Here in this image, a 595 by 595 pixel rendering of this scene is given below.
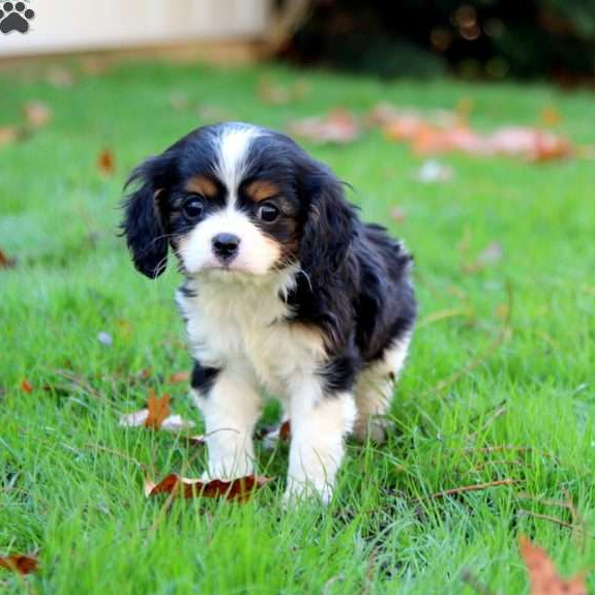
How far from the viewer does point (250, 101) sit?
31.9 feet

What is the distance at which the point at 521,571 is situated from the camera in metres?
2.19

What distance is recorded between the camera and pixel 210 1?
12.8 m

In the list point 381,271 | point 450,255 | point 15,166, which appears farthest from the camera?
point 15,166

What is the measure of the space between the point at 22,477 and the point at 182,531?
0.63 m

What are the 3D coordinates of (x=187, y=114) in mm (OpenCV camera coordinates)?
(-973, -1624, 8685)

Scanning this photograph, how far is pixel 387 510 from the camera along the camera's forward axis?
2609 millimetres

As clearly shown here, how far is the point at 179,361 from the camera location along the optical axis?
3.56m

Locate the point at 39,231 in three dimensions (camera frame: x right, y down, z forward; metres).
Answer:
(-1.29, -0.33, 4.90)

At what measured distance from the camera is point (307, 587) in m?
2.12

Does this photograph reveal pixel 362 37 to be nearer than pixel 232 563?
No

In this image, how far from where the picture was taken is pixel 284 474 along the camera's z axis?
296cm

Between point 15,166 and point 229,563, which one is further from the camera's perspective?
point 15,166

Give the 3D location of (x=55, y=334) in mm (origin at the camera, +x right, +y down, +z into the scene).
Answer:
(-885, 136, 3584)

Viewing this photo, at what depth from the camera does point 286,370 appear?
2.81 m

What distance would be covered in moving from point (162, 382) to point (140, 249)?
0.68 m

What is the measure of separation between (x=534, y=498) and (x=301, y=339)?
76 centimetres

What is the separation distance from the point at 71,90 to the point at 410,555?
7.83m

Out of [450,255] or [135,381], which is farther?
[450,255]

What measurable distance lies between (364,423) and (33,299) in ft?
4.78

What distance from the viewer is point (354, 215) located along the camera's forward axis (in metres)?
2.88

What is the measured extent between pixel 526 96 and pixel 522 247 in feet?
23.9

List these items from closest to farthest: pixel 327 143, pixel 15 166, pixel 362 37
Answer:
1. pixel 15 166
2. pixel 327 143
3. pixel 362 37
